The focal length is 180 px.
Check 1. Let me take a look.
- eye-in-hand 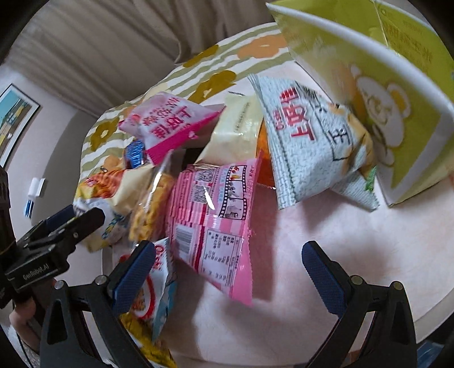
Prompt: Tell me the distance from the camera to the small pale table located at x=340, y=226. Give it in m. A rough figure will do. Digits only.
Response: 0.14

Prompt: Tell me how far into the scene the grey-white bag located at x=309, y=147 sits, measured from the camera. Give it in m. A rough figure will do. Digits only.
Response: 0.10

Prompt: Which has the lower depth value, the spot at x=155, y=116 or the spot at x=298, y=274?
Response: spot at x=298, y=274

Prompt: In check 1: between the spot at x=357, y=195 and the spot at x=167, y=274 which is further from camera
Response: spot at x=167, y=274

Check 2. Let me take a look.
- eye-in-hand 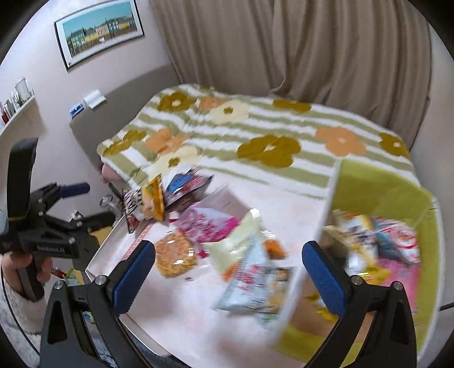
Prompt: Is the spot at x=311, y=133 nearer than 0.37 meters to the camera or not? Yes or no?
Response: no

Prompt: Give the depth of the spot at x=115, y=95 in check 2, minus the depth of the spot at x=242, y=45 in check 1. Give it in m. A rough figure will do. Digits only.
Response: 0.27

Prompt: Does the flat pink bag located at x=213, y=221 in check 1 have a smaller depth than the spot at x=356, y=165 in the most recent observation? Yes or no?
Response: yes

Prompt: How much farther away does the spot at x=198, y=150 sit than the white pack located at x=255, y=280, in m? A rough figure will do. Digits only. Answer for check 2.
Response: 0.65

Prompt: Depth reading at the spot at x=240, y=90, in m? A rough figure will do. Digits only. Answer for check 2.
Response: 1.39

